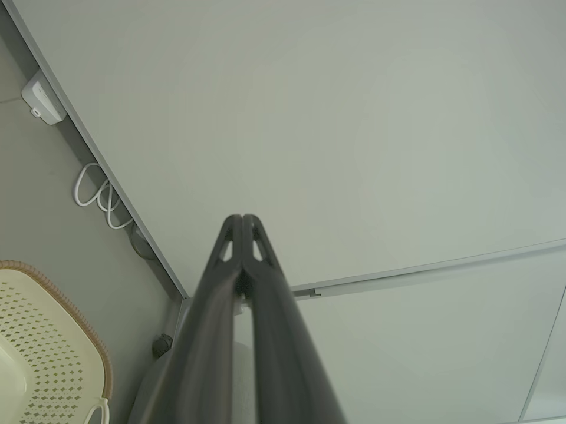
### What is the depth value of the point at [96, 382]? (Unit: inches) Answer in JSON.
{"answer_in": 17}

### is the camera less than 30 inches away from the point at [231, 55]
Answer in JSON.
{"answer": true}

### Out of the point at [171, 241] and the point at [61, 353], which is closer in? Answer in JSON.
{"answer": "point at [61, 353]"}

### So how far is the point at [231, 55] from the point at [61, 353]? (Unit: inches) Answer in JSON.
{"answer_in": 24}

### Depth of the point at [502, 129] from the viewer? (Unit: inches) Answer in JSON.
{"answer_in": 26}

